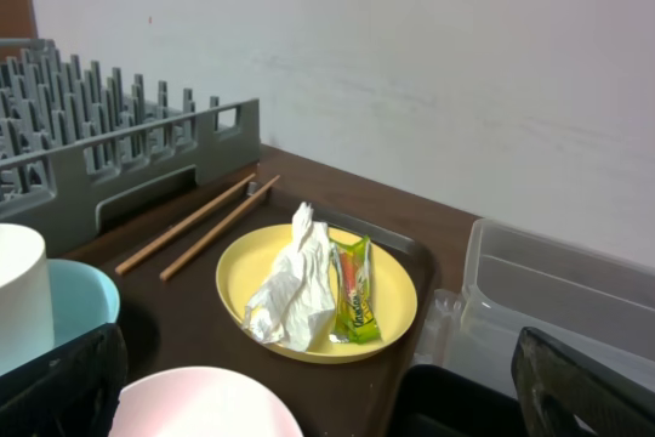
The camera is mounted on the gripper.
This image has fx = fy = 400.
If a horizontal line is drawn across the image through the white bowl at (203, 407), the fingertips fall above it.
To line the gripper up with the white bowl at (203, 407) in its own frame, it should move 6.7 cm left and 13.0 cm down.
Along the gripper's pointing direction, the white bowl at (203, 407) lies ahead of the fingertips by 9.4 cm.
